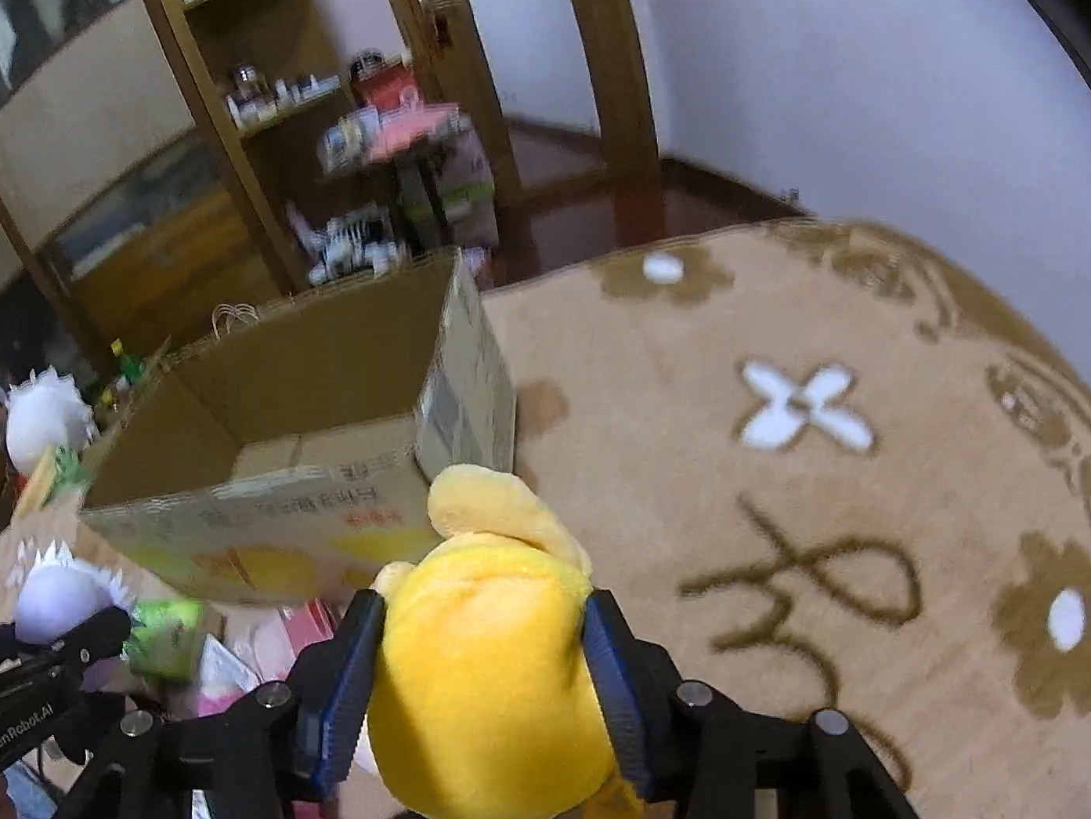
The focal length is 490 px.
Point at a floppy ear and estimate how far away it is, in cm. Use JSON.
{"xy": [470, 497], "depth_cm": 12.7}
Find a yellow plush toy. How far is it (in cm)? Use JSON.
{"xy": [487, 730], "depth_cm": 10.2}
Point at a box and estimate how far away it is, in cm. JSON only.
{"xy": [300, 518], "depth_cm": 18.1}
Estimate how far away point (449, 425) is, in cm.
18.4
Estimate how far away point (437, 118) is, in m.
0.865
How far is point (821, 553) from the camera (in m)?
0.186
